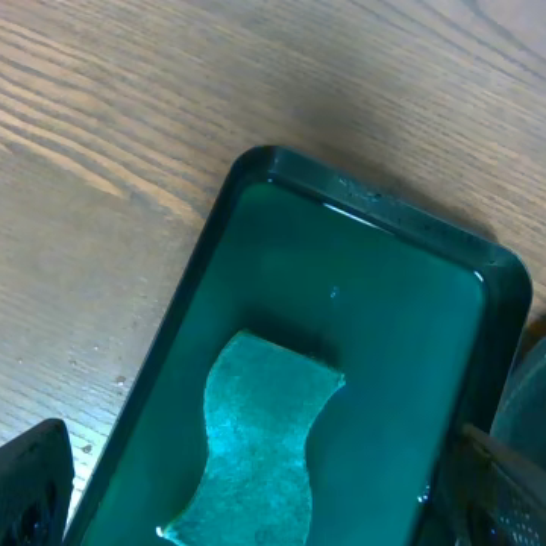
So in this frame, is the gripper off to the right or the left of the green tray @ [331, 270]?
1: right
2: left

2: left

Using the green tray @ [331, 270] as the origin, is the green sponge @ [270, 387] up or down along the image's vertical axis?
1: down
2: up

1: down

